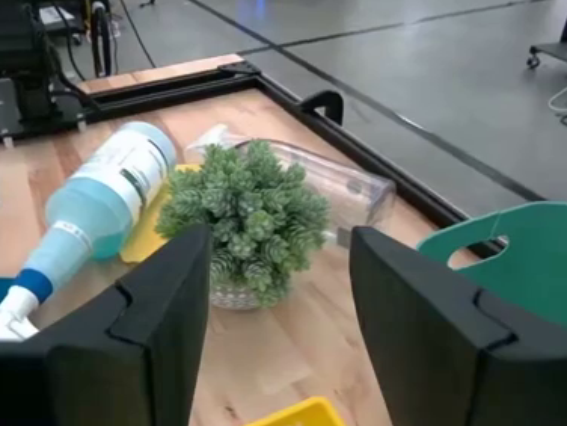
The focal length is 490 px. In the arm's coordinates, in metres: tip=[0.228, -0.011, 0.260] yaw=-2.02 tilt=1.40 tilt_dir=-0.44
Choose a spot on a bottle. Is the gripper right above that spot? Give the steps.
Bottle: at (95, 206)
Going straight down, the gripper lands: below the image
Gap right in the image ≈ -0.152 m
Gap up in the image ≈ 0.303 m
Image right, in the arm's axes = (cos(yaw), sin(yaw)) = (cos(-2.02), sin(-2.02)) = (-0.434, -0.901)
Image up, in the arm's axes = (-sin(yaw), cos(yaw)) = (0.901, -0.434)
Move = gap right × image right + gap up × image up = -0.152 × (-0.434, -0.901) + 0.303 × (0.901, -0.434) = (0.339, 0.005) m
New position = tip + move = (0.228, -0.011) + (0.339, 0.005) = (0.567, -0.006) m
Length of the move = √(0.339² + 0.005²) = 0.339 m
Lined up (within 0.02 m)? 0.339 ≥ 0.02, so no
